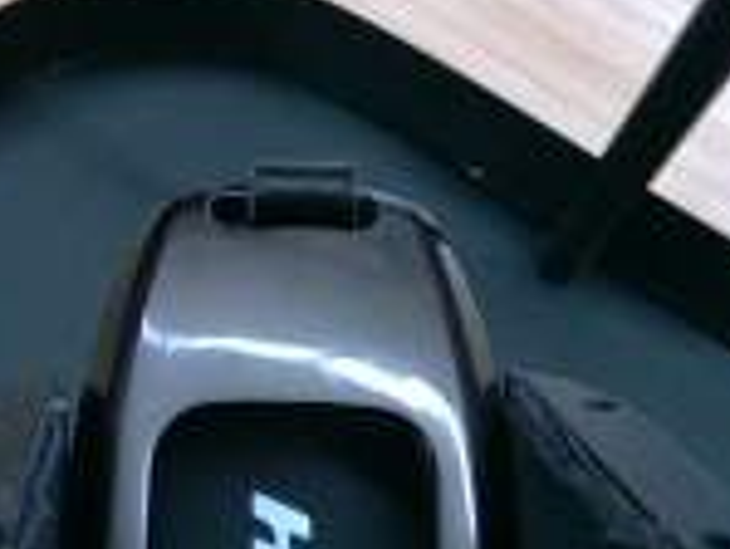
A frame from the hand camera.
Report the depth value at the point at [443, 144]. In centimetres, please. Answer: Approximately 28.7 centimetres.
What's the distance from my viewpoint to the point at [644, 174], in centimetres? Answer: Approximately 23.6 centimetres.
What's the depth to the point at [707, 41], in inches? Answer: Approximately 7.9 inches.
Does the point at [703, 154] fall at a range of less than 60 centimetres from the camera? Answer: Yes.
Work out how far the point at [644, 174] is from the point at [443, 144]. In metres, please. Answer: Approximately 0.065 metres.
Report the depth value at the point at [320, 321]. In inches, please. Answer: Approximately 3.9 inches.
